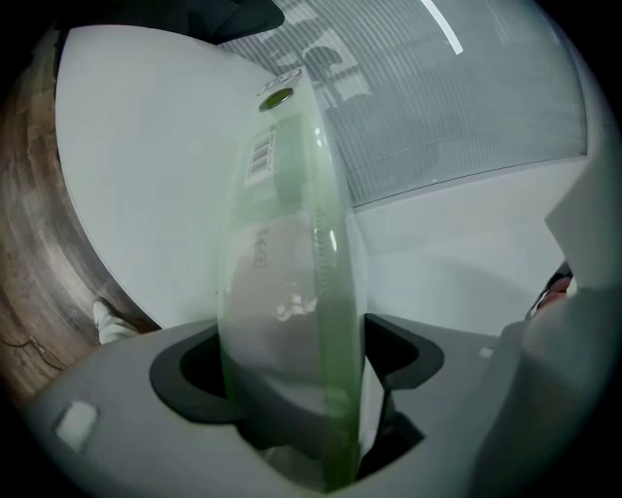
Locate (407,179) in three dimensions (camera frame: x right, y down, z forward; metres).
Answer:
(0.393, -0.271, 0.486)

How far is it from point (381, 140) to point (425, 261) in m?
0.507

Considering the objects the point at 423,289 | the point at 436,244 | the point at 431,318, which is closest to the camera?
the point at 431,318

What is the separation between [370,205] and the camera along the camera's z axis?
592mm

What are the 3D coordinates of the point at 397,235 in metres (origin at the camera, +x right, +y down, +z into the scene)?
(0.425, -0.056, 0.633)

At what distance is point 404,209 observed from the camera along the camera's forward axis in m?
0.552

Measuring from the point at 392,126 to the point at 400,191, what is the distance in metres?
0.251

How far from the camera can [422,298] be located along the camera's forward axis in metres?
0.422

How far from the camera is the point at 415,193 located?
1.634 ft

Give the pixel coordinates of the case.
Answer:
(293,244)

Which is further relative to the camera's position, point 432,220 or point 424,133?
point 432,220

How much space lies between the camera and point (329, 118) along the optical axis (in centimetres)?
42.5

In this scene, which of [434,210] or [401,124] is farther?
[434,210]

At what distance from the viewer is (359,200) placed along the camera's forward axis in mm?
606

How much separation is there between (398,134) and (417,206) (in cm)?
29.8

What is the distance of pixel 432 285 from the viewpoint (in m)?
0.430

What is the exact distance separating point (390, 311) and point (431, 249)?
1.148ft

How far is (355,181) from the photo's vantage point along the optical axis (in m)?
0.557
